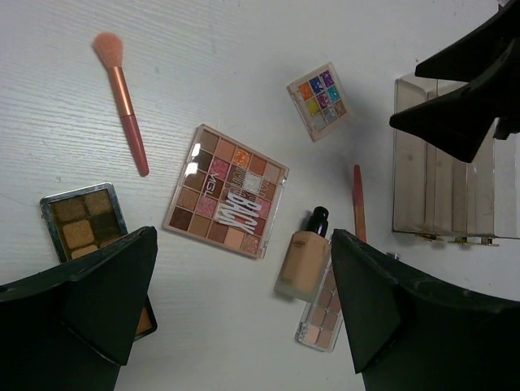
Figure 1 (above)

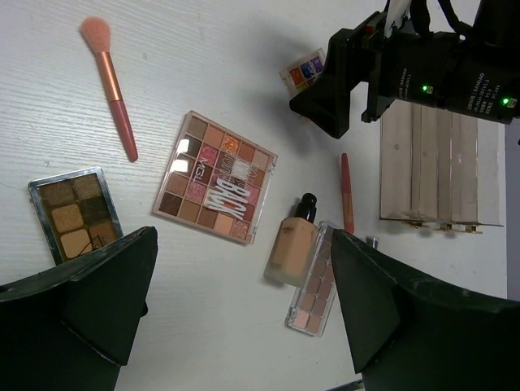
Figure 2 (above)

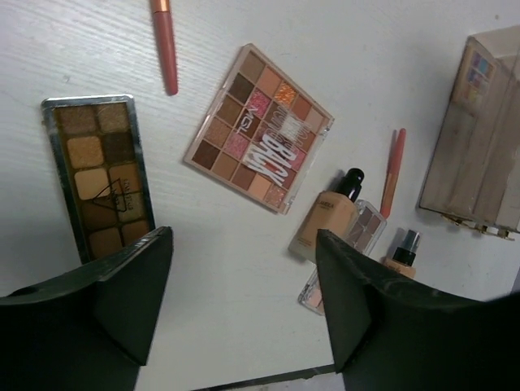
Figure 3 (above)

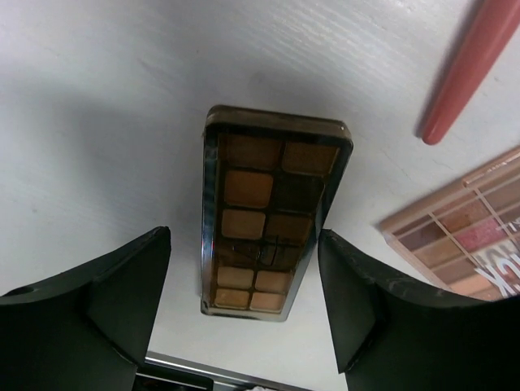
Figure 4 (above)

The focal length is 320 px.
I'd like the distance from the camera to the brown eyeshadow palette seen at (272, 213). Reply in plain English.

From the lens, the brown eyeshadow palette seen at (272, 213) is about 13.7 cm away.

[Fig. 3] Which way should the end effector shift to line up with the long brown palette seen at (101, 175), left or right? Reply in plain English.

With respect to the fingers, the long brown palette seen at (101, 175) is located on the left.

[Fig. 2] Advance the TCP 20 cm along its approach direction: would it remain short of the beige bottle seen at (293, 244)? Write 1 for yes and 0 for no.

0

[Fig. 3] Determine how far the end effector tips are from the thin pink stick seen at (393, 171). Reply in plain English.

The gap from the gripper tips to the thin pink stick seen at (393, 171) is around 27.2 cm.

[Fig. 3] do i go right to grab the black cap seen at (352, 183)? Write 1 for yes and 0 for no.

1

